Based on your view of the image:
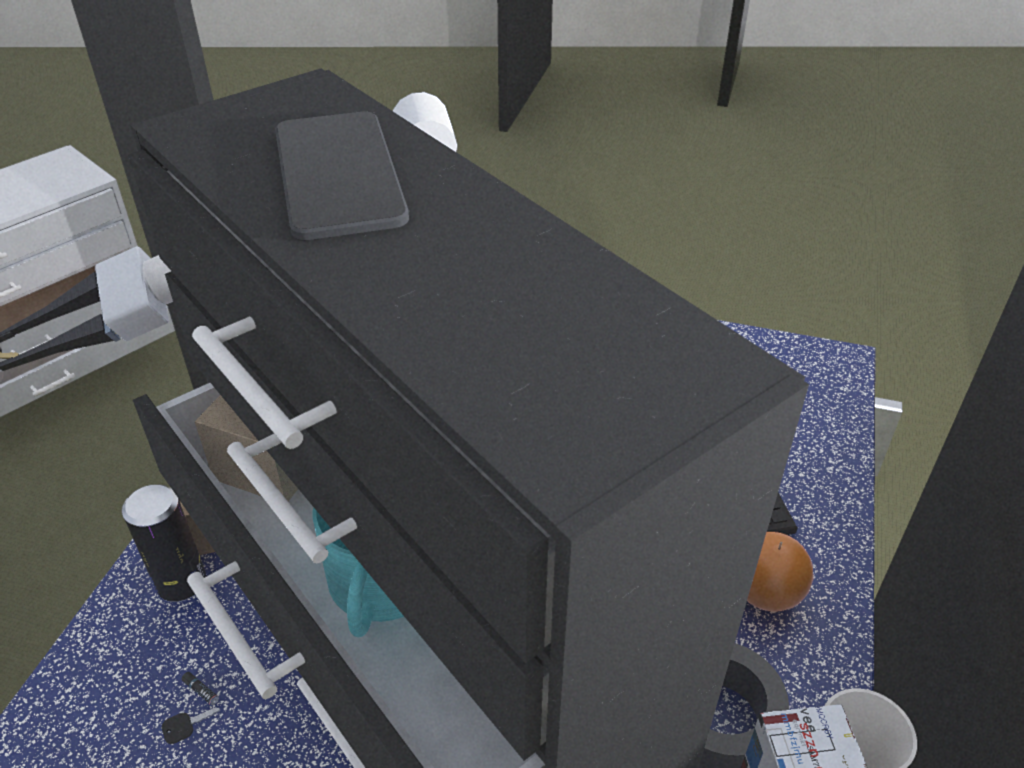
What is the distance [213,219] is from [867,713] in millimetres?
676

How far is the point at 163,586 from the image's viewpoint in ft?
3.15

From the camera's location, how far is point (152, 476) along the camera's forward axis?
2.26 metres

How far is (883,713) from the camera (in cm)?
80.2

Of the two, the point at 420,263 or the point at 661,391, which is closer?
the point at 661,391

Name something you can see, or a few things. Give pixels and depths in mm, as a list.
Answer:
- can (163, 540): 912 mm
- phone (338, 176): 590 mm

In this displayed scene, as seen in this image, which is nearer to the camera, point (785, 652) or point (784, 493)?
point (785, 652)

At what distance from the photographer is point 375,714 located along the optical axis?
559 mm

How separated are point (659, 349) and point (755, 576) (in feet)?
1.74

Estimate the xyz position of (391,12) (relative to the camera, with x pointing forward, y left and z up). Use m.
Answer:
(4.090, 0.532, 1.641)

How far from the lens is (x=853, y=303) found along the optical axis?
9.080 ft

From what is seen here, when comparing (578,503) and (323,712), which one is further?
(323,712)

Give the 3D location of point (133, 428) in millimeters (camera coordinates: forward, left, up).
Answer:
(2380, 973, -114)

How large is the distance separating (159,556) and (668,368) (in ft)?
2.15

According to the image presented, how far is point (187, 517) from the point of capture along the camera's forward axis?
98.3cm

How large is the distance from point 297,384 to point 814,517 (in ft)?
2.33

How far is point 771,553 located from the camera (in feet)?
3.07

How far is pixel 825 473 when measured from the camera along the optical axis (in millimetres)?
1116
